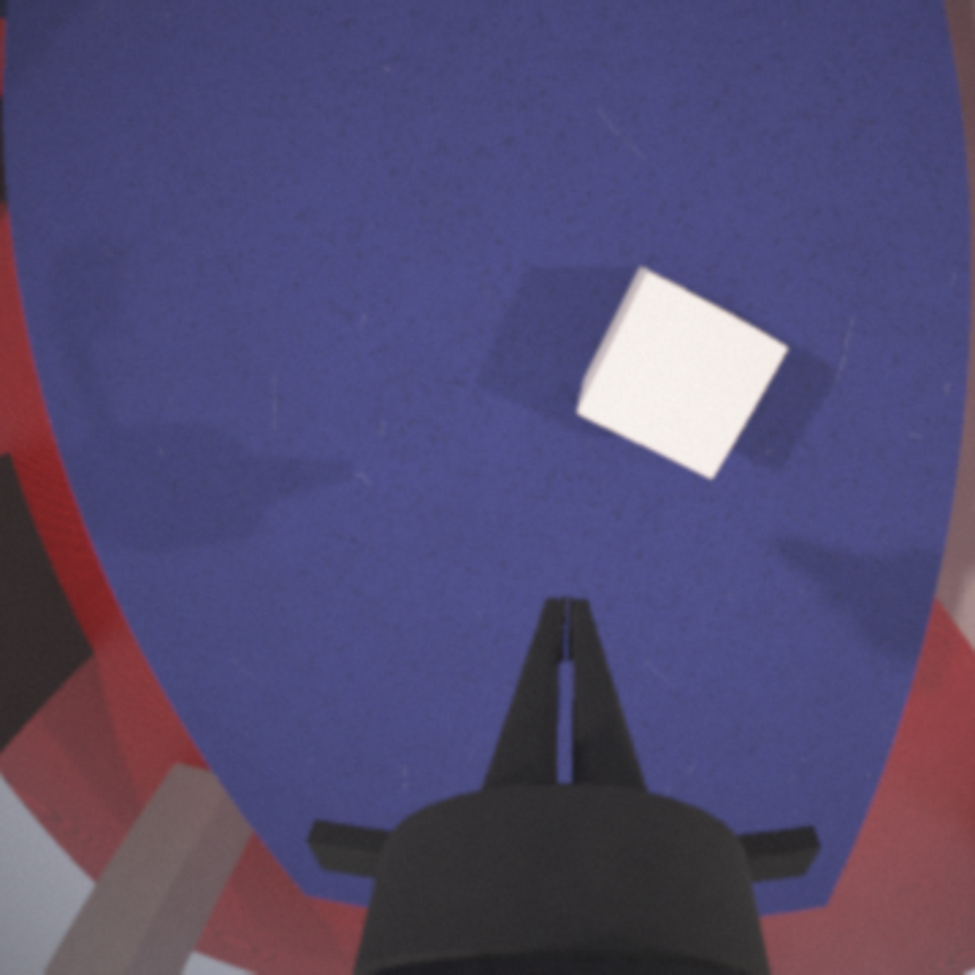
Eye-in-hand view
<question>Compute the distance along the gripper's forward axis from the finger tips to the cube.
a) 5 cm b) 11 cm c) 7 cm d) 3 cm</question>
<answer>c)</answer>
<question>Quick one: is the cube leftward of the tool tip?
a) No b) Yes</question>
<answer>a)</answer>
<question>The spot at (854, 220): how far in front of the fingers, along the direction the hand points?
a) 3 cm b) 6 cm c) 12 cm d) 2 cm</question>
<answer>c)</answer>
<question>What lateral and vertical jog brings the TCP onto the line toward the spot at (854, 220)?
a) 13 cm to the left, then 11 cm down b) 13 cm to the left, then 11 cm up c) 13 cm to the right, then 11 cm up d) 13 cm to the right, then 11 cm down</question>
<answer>c)</answer>
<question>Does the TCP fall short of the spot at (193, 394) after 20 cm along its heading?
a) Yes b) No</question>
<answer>b)</answer>
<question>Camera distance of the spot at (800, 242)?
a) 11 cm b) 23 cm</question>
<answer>b)</answer>
